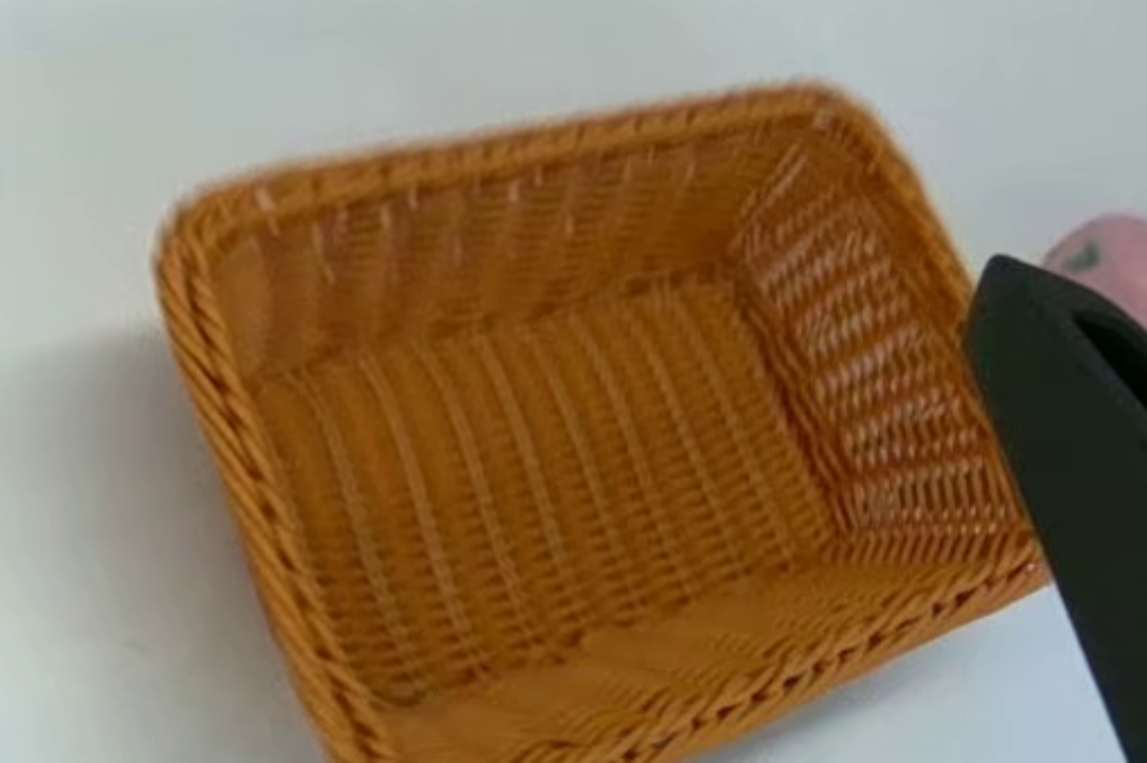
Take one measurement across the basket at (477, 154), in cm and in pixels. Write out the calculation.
Physical span ~ 20.3 cm
Edges: (505, 129), (724, 743)
Span in the image = sqrt((724 - 505)**2 + (743 - 129)**2) = 652 px
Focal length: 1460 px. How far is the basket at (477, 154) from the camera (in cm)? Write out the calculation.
Depth = focal length * physical span / span in the image = 1460 * 20.3 / 652 = 45.5 cm
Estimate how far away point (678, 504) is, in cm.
54.2
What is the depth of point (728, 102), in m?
0.514
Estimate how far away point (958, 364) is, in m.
0.516
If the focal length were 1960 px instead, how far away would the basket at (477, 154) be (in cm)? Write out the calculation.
Depth = focal length * physical span / span in the image = 1960 * 20.3 / 652 = 61.0 cm
